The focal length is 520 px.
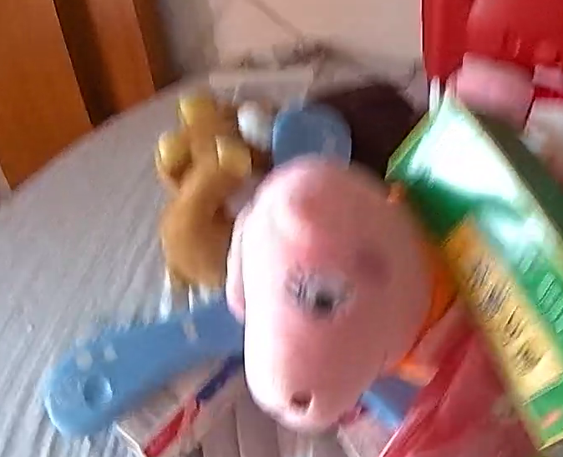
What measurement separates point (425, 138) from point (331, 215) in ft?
0.199

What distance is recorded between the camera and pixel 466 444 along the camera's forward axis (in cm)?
18.4

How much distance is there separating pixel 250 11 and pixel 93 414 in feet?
2.319

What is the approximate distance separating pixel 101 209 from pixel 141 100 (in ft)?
1.222

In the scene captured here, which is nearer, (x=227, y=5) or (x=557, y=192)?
(x=557, y=192)

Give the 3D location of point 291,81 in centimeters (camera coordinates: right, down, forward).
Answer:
(0.9, -20.8, 70.1)

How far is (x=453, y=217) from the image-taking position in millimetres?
212

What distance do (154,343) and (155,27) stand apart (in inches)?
27.46

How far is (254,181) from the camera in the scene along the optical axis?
32.9 centimetres

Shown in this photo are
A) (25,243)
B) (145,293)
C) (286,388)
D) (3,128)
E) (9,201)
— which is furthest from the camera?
(3,128)

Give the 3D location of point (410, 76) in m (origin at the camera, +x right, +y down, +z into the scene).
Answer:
(0.172, -0.220, 0.687)

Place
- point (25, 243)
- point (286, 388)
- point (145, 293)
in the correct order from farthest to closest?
point (25, 243)
point (145, 293)
point (286, 388)

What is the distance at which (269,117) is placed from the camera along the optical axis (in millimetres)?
358

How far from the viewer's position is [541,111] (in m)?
0.310

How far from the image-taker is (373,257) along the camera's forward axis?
0.202 m

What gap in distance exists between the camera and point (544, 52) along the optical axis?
43.0 centimetres

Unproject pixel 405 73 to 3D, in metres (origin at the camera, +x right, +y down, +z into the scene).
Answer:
(0.168, -0.228, 0.699)

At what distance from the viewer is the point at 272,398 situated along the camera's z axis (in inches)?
7.34

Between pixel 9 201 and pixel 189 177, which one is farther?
pixel 9 201

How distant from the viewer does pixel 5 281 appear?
0.446m

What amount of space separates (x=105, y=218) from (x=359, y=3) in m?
0.486

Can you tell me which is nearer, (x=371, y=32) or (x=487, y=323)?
(x=487, y=323)

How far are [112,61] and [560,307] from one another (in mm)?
789
